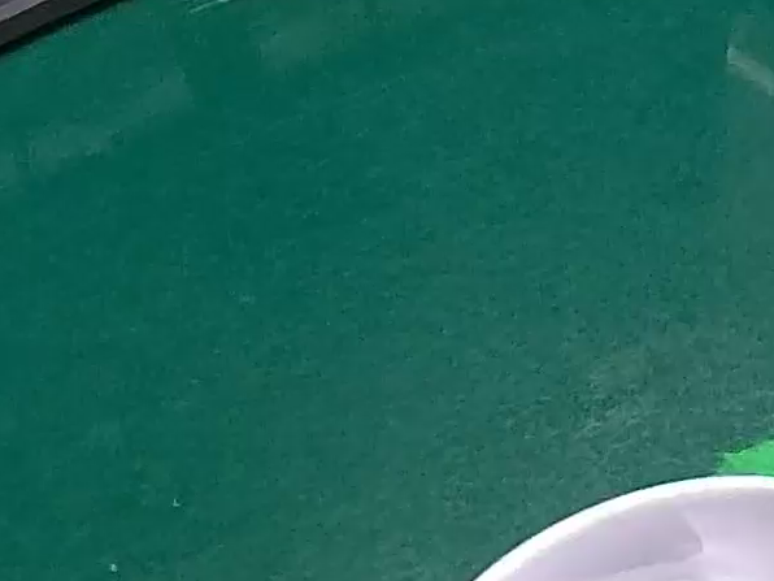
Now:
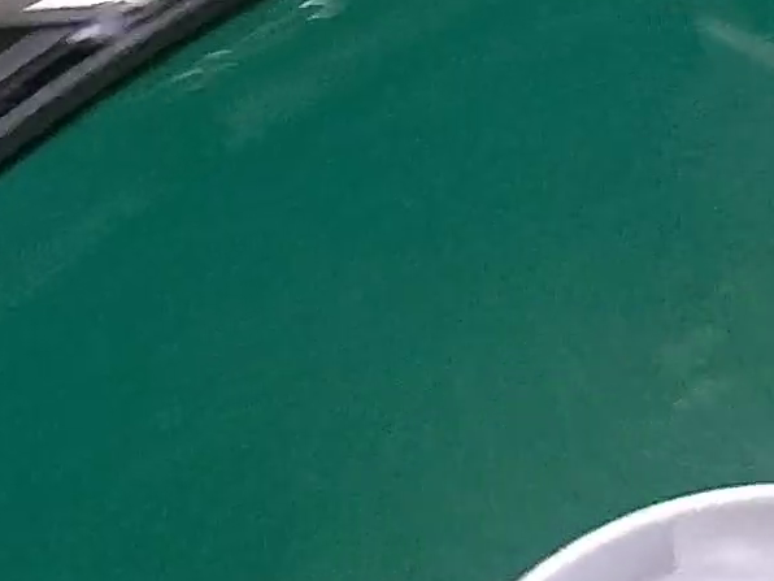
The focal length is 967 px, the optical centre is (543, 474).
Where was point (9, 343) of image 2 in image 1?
[39, 196]
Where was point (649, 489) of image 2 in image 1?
[697, 434]
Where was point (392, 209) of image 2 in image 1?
[463, 134]
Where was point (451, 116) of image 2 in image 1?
[529, 60]
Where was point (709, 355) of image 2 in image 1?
[762, 322]
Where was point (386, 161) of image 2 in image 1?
[460, 89]
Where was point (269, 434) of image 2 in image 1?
[316, 323]
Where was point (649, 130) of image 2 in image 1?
[720, 110]
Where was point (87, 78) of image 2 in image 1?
out of view
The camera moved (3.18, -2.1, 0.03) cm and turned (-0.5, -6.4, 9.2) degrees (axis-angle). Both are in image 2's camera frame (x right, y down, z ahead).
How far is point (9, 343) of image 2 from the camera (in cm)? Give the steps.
Same point in image 1: (39, 196)
Lens distortion: too large to triangulate
Depth: about 25.6 cm
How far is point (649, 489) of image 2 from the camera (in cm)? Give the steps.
Same point in image 1: (697, 434)
Lens distortion: small
Corrected for the turn = (697, 434) rotated by (0.5, 6.4, -9.2) degrees = (801, 391)
Parallax in x = 801 - 649 = 152 px
Pixels from centre = 801 - 543 = 258 px
Depth = (focal length * move right - pixels from centre * move ahead) / parallax = (967 * 3.18 - 258 * 0.03) / 152 = (3075.06 - 7.74) / 152 = 3067.32 / 152 = 20.2 cm
